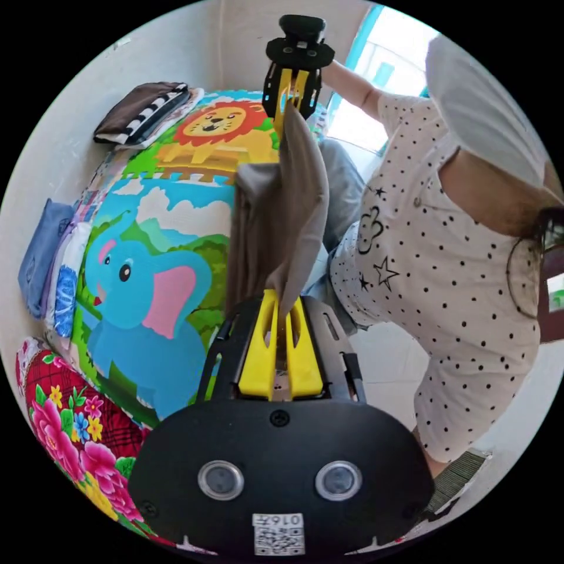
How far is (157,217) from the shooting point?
37.4 centimetres

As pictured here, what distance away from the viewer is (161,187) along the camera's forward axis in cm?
38.7

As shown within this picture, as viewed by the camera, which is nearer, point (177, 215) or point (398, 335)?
point (177, 215)

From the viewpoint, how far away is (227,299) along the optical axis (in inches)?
14.38

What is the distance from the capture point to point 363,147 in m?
1.469

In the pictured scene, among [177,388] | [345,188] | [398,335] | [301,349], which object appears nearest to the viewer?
[301,349]

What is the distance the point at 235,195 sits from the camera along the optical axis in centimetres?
39.9

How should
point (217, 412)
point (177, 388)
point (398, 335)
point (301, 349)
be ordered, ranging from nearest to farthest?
point (217, 412)
point (301, 349)
point (177, 388)
point (398, 335)

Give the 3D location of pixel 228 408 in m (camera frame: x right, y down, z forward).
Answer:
(-0.020, 0.043, 0.047)

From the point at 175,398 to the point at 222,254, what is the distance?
393mm

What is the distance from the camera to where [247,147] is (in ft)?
1.427

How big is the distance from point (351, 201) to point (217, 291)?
59.6 centimetres

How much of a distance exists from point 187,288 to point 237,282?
129 millimetres

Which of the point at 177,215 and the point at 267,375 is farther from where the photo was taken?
the point at 177,215

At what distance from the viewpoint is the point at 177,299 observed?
1.162 feet

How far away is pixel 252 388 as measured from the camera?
0.060 m

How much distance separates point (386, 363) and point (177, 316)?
144.2cm

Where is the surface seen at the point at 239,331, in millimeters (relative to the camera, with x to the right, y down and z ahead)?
(-24, 24, 85)

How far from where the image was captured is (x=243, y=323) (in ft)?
0.294

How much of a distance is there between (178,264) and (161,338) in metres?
0.192

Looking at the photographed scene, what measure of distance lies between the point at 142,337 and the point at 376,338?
1.378m

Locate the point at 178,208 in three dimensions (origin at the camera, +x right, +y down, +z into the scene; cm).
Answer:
(-30.4, -22.6, 38.5)
